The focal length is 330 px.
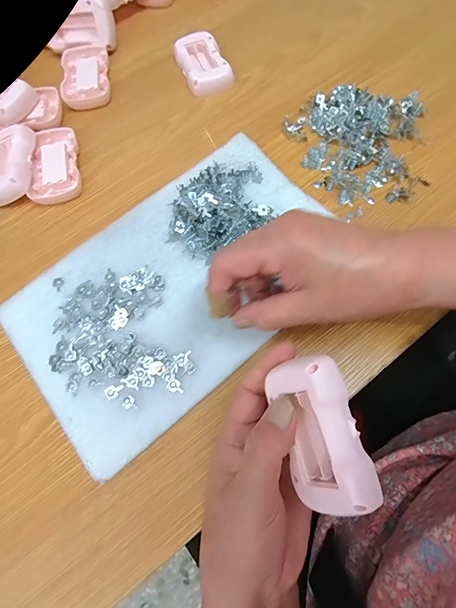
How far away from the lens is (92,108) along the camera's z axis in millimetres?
394

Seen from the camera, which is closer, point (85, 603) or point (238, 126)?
point (85, 603)

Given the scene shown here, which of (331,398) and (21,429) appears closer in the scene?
(331,398)

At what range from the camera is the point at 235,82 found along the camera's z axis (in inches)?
15.65

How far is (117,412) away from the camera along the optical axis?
27.0cm

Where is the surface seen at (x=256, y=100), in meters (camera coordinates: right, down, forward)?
(0.033, -0.239, 0.391)

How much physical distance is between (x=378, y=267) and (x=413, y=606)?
223mm

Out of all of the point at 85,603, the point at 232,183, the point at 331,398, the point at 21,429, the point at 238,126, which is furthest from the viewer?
the point at 238,126

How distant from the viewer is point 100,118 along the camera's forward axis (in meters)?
0.389

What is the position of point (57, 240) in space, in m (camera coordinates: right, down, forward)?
(-0.172, -0.064, 0.336)

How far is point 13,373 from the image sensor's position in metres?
0.297

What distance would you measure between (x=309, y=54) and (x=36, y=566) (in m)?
0.590

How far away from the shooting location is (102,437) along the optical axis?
0.265 meters

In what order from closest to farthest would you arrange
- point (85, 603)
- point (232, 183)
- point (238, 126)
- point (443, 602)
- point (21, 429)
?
point (443, 602), point (85, 603), point (21, 429), point (232, 183), point (238, 126)

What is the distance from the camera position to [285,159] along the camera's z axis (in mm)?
363

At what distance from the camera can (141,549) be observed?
0.247 metres

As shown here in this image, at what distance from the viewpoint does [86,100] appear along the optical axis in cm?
39.0

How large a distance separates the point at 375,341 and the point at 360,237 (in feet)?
0.430

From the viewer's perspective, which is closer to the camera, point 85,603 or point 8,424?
point 85,603

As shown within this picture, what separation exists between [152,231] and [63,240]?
0.092 m

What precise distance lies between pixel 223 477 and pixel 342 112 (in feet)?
1.240

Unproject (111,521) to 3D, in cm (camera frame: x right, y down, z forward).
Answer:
(-8.9, 16.6, 25.4)

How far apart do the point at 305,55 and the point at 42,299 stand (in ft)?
1.390
